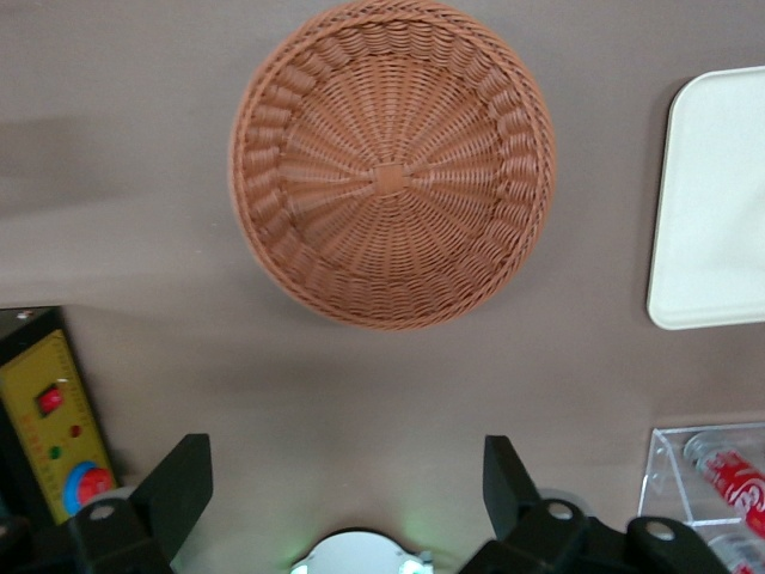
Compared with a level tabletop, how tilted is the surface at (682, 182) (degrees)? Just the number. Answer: 2
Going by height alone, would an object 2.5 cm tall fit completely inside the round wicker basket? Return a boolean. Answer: true
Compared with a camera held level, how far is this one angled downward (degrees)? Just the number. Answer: 69
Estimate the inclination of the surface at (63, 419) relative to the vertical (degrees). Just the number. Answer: 0
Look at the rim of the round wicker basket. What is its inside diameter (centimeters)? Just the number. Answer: 27.1
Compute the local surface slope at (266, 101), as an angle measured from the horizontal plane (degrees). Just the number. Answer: 60
